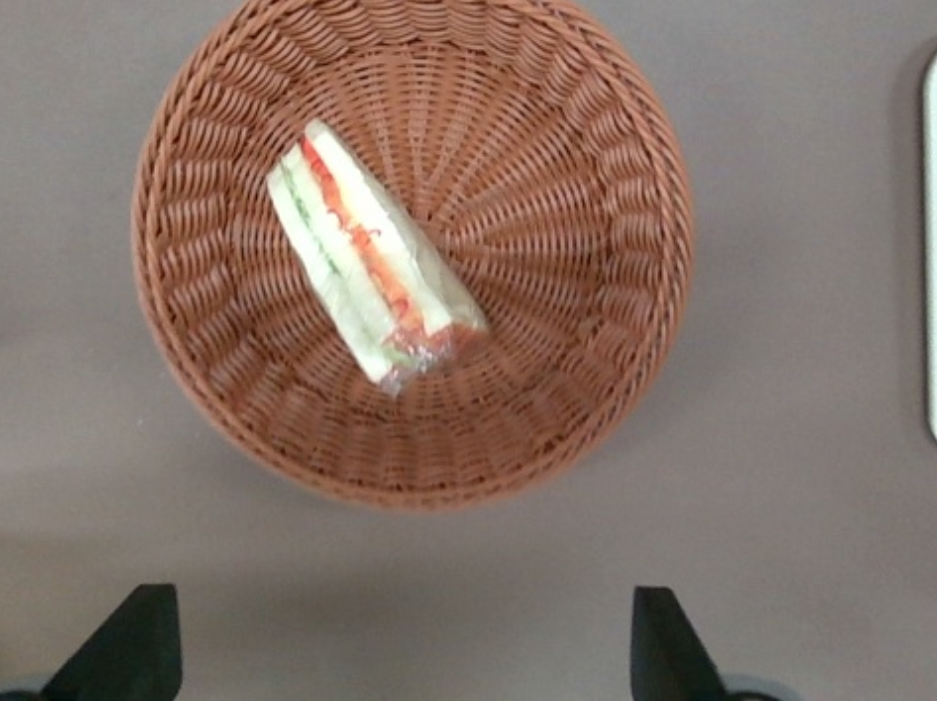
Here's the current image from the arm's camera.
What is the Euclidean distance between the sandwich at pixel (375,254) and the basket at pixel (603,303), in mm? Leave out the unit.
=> 151
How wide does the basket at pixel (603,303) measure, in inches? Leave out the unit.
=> 11.4
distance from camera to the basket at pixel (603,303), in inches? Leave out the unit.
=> 17.6
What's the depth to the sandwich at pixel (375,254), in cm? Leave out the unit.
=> 35.8
